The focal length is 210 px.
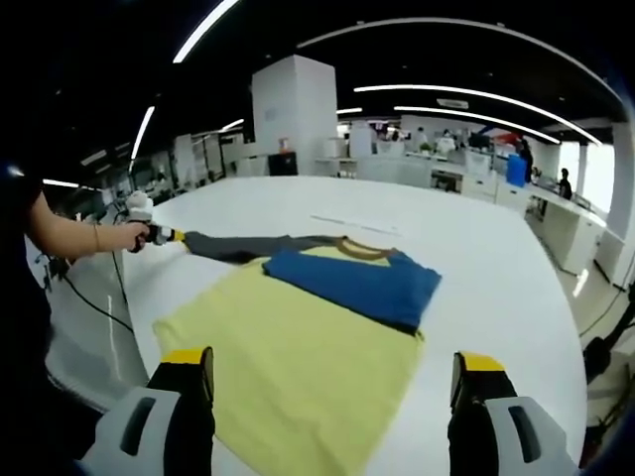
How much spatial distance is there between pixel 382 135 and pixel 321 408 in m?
5.098

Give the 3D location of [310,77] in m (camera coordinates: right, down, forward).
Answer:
(-0.297, -2.695, 2.342)

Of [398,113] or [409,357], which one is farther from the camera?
[398,113]

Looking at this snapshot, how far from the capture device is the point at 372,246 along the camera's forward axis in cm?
45.8

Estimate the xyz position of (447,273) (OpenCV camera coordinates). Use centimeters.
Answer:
(22.4, 3.4, 35.5)

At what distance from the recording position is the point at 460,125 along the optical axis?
4.325 meters

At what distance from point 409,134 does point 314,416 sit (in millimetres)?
6593

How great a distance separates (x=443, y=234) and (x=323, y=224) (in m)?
0.328

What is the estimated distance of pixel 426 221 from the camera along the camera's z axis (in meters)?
0.574

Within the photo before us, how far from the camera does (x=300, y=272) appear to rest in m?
0.375

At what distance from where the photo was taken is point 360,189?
93.4 cm

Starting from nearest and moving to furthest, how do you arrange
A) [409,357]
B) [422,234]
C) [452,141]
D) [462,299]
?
[409,357] < [462,299] < [422,234] < [452,141]

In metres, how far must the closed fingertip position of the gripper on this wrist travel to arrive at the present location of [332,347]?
0.128

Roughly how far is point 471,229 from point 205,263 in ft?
2.376

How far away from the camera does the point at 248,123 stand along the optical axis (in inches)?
114.41

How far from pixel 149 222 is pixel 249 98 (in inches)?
142.23

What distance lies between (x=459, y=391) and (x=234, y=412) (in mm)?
214

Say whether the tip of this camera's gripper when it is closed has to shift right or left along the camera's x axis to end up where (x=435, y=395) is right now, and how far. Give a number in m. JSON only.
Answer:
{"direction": "right", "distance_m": 0.102}

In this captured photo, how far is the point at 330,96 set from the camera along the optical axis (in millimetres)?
2817

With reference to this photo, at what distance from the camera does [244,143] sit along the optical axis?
3.109m

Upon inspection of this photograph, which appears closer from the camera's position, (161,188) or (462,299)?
(462,299)

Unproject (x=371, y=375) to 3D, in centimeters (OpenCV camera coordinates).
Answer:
(4.7, 13.3, 20.4)

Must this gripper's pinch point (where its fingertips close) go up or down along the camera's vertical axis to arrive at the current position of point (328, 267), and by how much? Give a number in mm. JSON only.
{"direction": "up", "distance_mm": 33}

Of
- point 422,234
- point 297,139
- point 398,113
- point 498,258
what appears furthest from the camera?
point 398,113

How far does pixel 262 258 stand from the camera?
0.426 m

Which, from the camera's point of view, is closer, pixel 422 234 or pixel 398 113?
pixel 422 234

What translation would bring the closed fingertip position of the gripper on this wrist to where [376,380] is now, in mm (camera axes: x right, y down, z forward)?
(40, 81, 70)
